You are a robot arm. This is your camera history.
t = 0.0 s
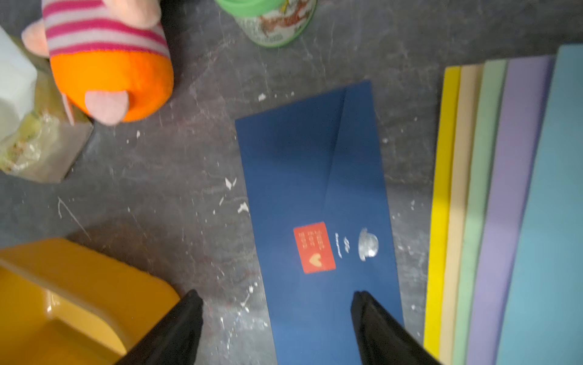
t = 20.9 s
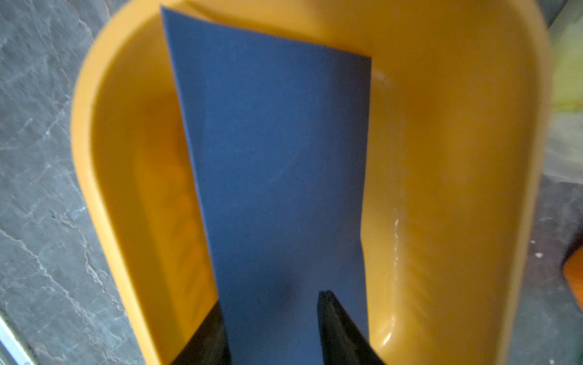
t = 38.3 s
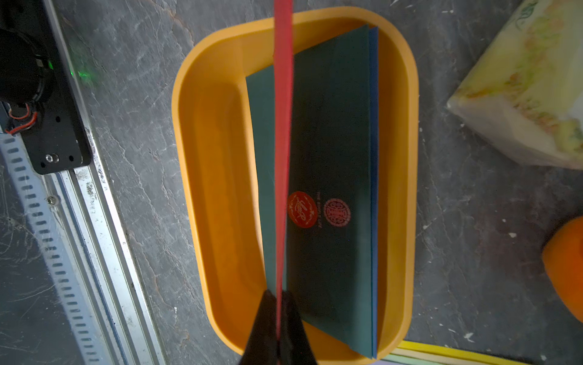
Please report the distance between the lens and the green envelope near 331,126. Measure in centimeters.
The green envelope near 331,126 sits about 13.9 centimeters away.

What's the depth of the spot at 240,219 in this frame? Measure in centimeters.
It's roughly 22.1 centimeters from the lens.

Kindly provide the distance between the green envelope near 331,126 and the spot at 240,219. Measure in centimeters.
Looks like 13.4 centimeters.

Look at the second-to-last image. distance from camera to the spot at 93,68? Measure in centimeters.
6.1 centimeters, roughly.

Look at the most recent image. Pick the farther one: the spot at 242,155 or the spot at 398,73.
the spot at 242,155

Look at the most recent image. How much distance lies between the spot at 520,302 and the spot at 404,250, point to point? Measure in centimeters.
Looks like 17.8 centimeters.

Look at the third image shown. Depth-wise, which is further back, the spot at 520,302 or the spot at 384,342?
The spot at 520,302 is farther.

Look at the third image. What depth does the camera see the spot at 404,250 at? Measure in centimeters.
14.5 centimeters.

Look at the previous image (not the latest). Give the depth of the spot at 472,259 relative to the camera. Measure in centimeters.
It's about 10.5 centimeters away.

